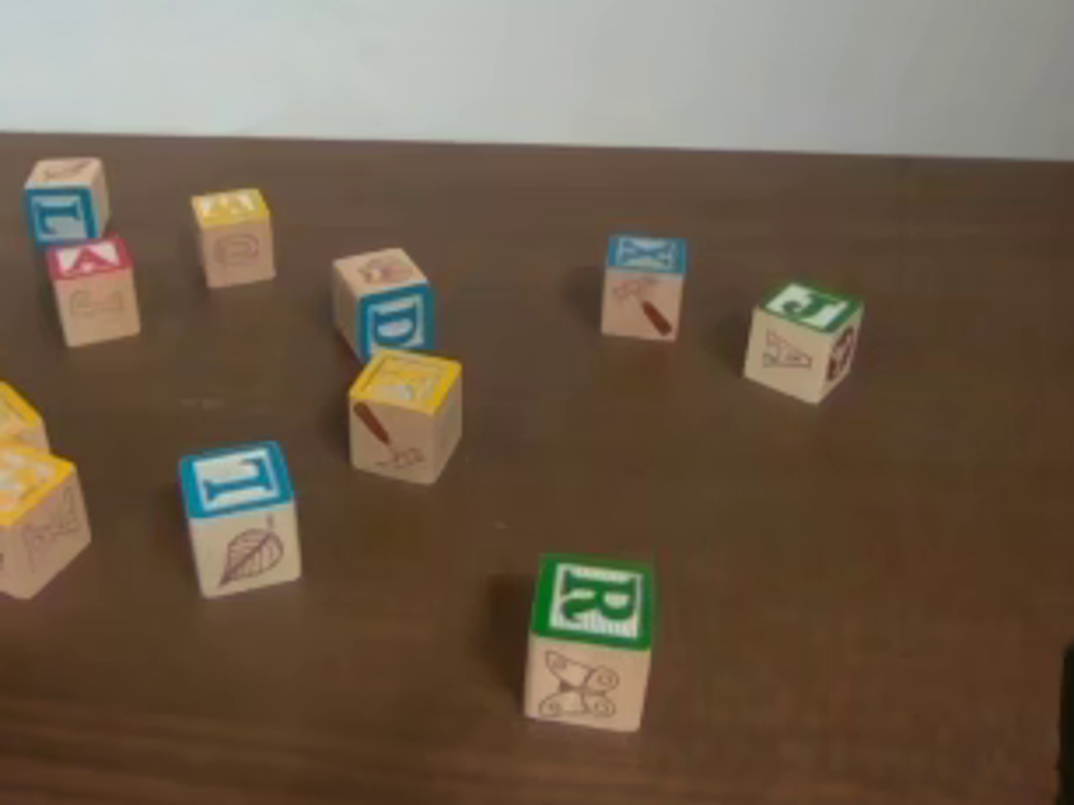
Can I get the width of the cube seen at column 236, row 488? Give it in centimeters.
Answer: about 3 cm
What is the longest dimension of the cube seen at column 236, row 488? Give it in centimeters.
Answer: about 4 cm
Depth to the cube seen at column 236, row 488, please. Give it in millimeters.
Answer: about 332 mm
